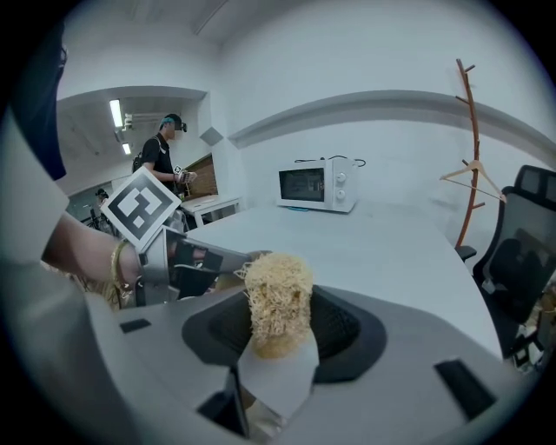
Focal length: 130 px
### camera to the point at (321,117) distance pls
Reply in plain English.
87.3cm from the camera.

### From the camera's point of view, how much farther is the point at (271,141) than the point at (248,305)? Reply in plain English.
About 111.2cm.

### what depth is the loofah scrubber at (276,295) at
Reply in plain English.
About 9.4cm.

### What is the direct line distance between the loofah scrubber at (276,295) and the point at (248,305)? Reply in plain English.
approx 2.4cm

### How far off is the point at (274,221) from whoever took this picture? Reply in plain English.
I'd say 58.8cm.

